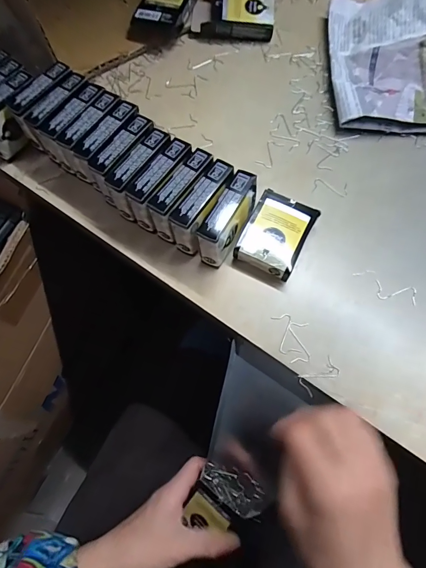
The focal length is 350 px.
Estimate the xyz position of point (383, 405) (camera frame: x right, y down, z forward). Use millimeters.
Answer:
(140, 100, 288)

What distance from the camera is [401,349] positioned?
0.995ft

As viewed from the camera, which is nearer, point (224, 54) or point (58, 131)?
point (58, 131)

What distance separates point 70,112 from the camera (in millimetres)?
324

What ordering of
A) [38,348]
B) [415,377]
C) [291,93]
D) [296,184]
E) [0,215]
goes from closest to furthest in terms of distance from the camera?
[415,377], [296,184], [291,93], [38,348], [0,215]

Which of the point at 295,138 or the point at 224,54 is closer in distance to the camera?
the point at 295,138

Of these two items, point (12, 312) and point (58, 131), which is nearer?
point (58, 131)

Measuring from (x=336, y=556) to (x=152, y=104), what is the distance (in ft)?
1.441

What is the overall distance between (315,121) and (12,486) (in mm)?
731

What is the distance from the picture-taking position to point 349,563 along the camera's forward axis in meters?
0.214

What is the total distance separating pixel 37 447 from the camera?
61.9cm

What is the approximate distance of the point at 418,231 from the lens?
1.118 feet

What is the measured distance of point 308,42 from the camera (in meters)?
0.430

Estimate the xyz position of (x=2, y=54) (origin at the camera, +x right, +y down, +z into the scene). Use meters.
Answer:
(-0.207, -0.226, 0.343)

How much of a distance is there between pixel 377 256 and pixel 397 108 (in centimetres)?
17.0

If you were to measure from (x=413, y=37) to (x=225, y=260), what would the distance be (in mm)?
331

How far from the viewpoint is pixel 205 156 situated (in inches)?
12.07

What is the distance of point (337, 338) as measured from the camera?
30.8cm

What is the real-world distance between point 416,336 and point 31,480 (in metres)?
0.730

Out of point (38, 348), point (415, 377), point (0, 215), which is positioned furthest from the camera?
point (0, 215)

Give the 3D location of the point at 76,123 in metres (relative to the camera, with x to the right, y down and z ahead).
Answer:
(-0.125, -0.146, 0.318)

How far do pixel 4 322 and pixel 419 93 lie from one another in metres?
0.545

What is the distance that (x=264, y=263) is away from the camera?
31.2 centimetres
